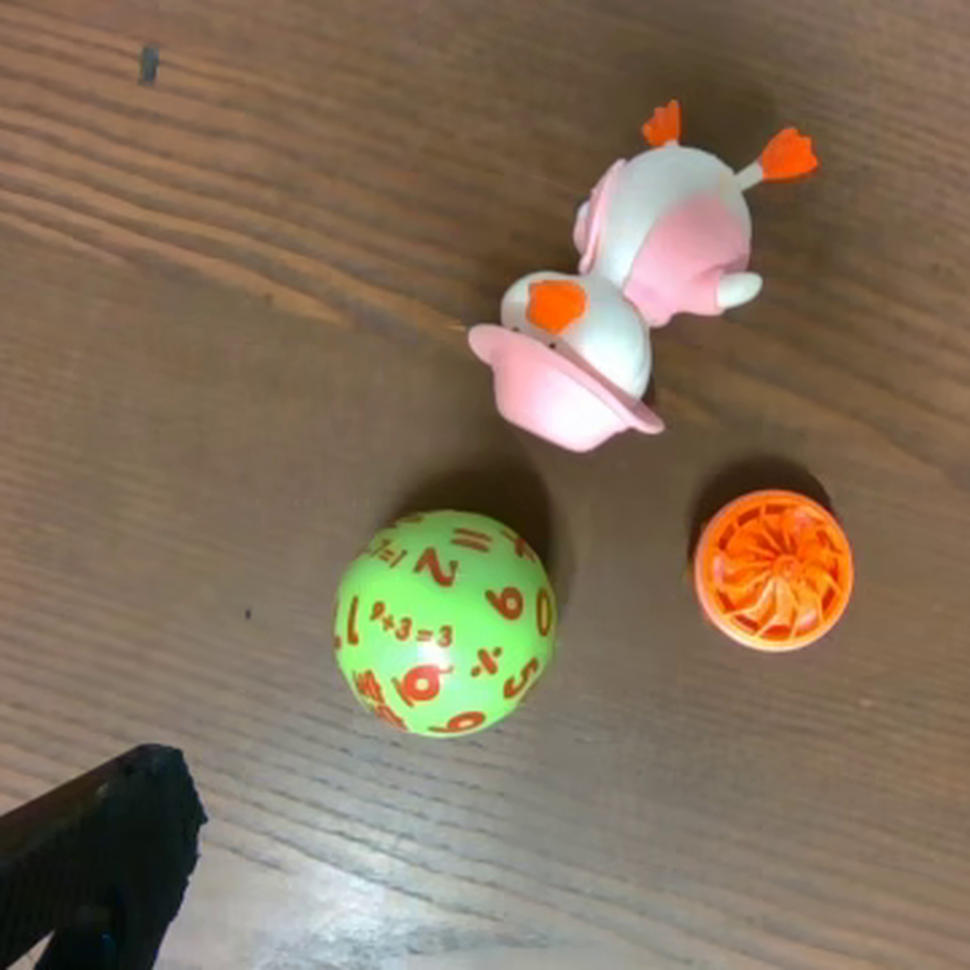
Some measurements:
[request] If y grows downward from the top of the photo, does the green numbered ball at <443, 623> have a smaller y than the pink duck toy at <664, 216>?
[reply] no
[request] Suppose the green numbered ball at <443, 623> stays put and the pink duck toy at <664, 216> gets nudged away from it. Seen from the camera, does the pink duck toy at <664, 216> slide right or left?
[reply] right
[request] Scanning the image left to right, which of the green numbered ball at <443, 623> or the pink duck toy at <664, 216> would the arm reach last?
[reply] the pink duck toy
